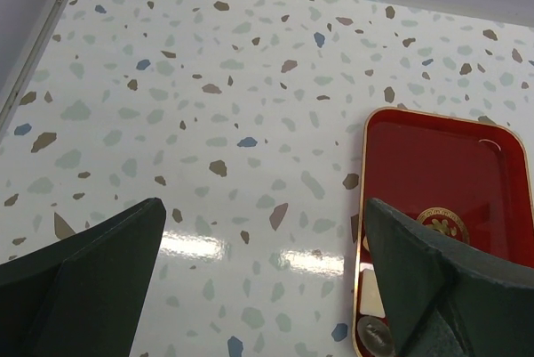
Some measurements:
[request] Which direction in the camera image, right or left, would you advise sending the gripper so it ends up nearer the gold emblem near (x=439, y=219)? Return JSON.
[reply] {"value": "right"}
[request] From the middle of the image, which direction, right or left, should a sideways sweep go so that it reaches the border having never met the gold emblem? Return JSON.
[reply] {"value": "left"}
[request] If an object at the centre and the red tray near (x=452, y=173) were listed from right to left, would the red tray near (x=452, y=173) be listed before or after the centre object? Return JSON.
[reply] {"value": "before"}
